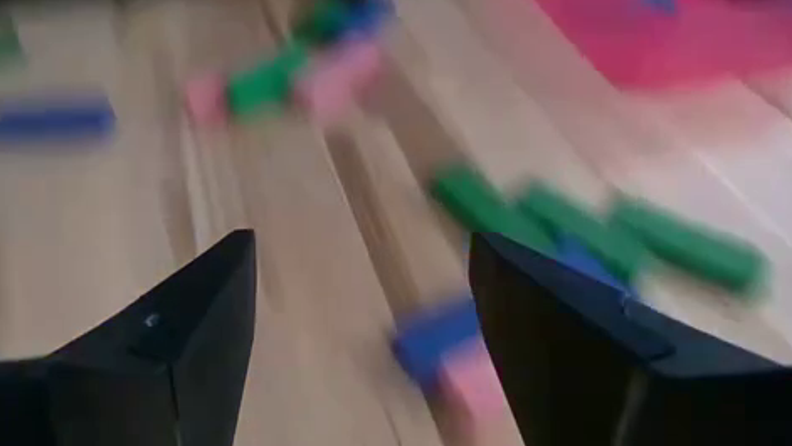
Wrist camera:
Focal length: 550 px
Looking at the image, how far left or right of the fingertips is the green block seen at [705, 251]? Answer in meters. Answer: right by 0.179 m
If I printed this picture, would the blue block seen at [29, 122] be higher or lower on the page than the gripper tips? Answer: higher
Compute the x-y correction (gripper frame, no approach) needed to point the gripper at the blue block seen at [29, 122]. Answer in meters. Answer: left by 0.197 m; down by 0.043 m
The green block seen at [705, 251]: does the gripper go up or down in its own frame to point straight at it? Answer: down
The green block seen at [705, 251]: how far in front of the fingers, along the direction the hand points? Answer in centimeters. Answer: 14.5 cm
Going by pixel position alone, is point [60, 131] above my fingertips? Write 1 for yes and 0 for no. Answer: 1
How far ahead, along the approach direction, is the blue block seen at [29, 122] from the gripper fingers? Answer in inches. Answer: 9.1 in
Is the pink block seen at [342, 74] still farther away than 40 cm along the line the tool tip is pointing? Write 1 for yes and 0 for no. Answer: 0
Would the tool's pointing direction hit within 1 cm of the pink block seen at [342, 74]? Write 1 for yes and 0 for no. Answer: 0
